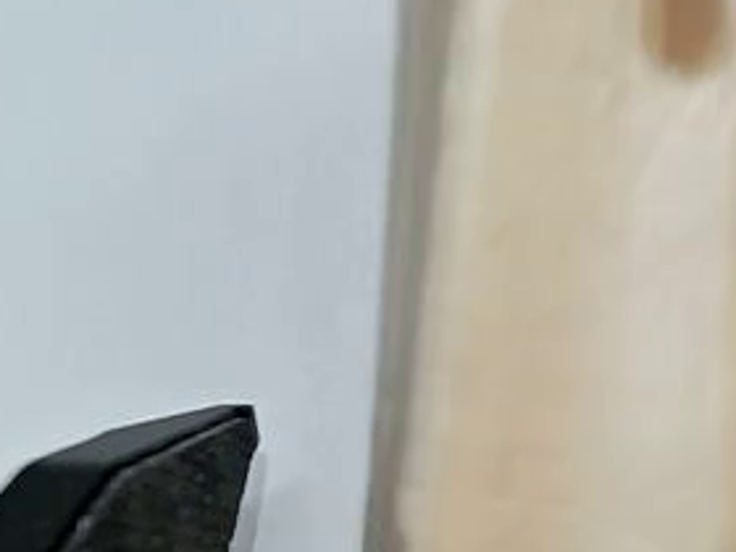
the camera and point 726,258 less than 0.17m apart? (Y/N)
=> Y.
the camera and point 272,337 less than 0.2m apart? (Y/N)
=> Y.
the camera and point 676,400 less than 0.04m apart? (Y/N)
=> N.
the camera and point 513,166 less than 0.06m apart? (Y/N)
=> N.
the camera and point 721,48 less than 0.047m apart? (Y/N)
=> N.
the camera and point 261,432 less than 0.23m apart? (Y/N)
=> Y.
